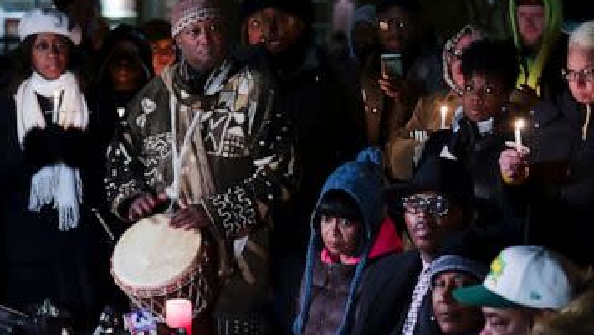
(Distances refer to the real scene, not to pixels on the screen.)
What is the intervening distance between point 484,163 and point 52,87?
2.35 m

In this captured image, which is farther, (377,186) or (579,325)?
(377,186)

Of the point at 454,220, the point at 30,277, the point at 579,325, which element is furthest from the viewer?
the point at 30,277

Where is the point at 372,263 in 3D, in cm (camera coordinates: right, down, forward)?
(31, 40, 816)

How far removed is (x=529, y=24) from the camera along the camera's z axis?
9249 mm

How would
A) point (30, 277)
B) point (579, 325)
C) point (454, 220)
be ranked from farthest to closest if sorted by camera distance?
point (30, 277) → point (454, 220) → point (579, 325)

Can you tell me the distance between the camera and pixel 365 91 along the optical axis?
10269 millimetres

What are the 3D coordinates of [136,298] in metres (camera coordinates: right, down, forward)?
(-0.68, 0.56, 8.30)

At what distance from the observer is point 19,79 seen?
9.65 m

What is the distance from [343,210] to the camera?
8218mm

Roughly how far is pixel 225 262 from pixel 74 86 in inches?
58.5

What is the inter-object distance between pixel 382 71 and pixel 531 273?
13.8 ft

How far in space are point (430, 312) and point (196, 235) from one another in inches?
52.3

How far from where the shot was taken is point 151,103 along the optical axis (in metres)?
8.85

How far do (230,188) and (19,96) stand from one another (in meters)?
1.48

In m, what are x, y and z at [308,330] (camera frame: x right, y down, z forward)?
(0.05, 0.69, 8.25)

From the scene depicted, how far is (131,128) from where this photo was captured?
8906 mm

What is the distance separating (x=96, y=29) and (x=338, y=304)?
156 inches

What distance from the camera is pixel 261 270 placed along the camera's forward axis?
8.75m

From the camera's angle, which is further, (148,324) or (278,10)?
(278,10)

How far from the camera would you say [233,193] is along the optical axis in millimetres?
8528

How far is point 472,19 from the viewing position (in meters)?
29.6

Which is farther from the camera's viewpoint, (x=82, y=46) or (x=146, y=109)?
(x=82, y=46)
